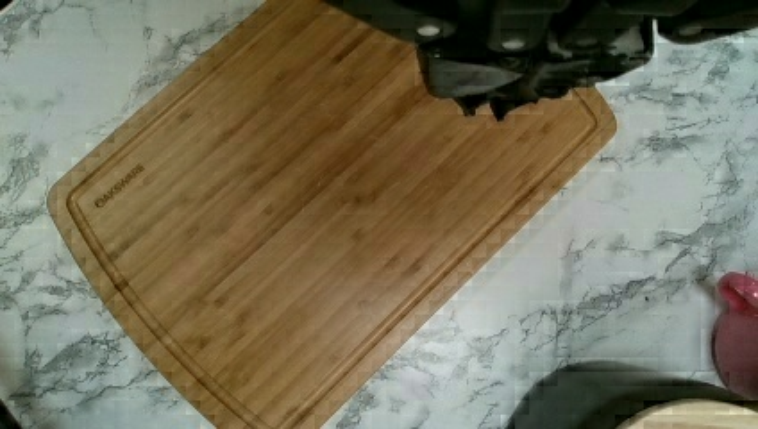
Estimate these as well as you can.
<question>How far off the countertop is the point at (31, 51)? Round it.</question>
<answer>0 cm</answer>
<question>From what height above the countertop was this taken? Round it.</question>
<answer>46 cm</answer>
